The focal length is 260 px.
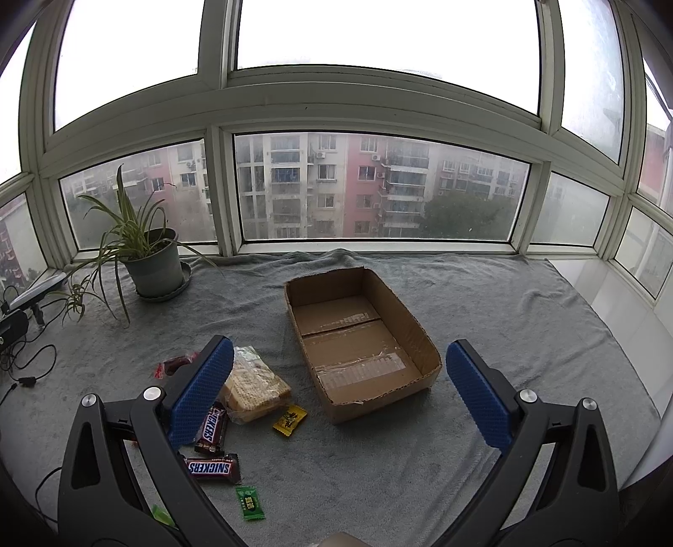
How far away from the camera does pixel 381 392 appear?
334 millimetres

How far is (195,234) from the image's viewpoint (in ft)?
2.048

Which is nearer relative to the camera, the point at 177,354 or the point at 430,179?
the point at 177,354

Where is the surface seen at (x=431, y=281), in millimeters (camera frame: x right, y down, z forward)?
(218, 35, 577)

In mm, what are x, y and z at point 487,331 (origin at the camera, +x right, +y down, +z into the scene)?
(294, 129, 437)

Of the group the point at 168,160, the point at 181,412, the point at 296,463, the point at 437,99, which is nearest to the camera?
the point at 181,412

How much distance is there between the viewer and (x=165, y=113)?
0.388m

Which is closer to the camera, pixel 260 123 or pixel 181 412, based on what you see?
pixel 181 412

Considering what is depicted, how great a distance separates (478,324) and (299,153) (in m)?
0.533

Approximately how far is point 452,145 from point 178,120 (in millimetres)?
647

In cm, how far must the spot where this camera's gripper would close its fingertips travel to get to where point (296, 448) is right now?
23.8

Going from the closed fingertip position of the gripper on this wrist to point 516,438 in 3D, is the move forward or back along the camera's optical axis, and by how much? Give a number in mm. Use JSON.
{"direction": "back", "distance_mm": 81}

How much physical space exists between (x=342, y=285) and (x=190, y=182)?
45.1 cm

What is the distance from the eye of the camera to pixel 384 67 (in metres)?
0.456

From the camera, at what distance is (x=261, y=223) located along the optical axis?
2.079 ft

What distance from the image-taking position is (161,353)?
0.358 meters

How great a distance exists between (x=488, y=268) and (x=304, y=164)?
55.7 centimetres

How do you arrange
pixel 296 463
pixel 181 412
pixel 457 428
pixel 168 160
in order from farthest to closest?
pixel 168 160 → pixel 457 428 → pixel 296 463 → pixel 181 412

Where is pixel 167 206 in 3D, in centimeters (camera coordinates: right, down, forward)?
(-45.3, -15.8, 56.9)

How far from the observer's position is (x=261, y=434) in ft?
0.897

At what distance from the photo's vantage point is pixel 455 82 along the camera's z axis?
0.474m

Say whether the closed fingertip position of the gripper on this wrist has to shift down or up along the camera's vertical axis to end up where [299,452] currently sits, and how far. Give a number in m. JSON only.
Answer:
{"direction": "down", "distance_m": 0.194}

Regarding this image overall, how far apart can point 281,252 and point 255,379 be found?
14.95 inches

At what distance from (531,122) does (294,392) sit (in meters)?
0.869

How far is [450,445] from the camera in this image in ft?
0.847

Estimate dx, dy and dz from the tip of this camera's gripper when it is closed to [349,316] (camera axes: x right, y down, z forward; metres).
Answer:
(0.020, 0.055, 0.337)

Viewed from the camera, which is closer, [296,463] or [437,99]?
[296,463]
